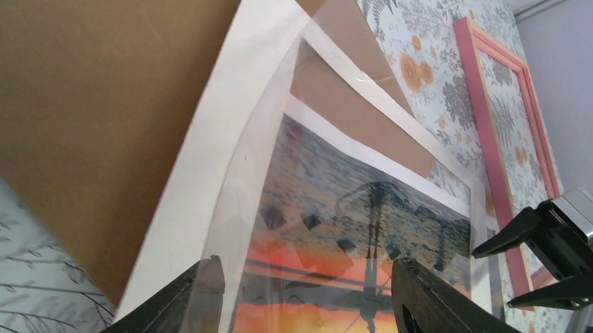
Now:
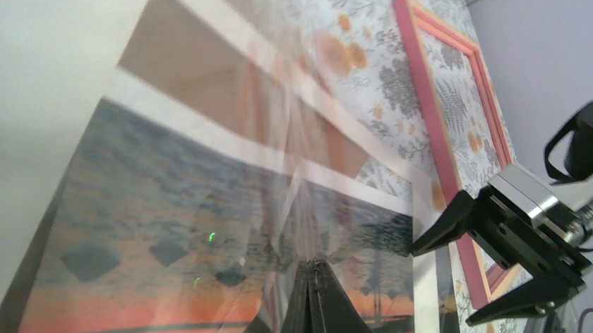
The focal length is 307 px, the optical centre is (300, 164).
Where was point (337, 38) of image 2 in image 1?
[412, 57]
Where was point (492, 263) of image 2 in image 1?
[534, 269]
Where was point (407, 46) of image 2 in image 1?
[465, 64]
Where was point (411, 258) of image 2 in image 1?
[469, 255]
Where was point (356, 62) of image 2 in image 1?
[426, 78]
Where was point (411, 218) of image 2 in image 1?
[468, 218]
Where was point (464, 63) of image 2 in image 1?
[512, 79]
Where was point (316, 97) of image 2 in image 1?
[398, 108]
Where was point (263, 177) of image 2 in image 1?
[365, 170]
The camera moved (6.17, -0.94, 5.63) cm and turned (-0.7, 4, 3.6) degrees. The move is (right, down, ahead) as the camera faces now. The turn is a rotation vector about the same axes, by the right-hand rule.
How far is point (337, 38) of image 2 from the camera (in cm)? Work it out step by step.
In image 1: (412, 57)
Lens distortion: small
Corrected for the turn = (412, 57) rotated by (0.7, -4, -3.6) degrees = (382, 49)
Shift in x = 382 - 337 = 45 px
Pixels from centre = 382 - 300 = 82 px
Depth = (focal length * move right - pixels from centre * move ahead) / shift = (307 * 6.17 - 82 * 5.63) / 45 = (1894.19 - 461.66) / 45 = 1432.53 / 45 = 31.8 cm
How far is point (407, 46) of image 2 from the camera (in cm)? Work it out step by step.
In image 1: (465, 64)
Lens distortion: small
Corrected for the turn = (465, 64) rotated by (0.7, -4, -3.6) degrees = (433, 54)
Shift in x = 433 - 407 = 26 px
Pixels from centre = 433 - 300 = 133 px
Depth = (focal length * move right - pixels from centre * move ahead) / shift = (307 * 6.17 - 133 * 5.63) / 26 = (1894.19 - 748.79) / 26 = 1145.4 / 26 = 44.1 cm
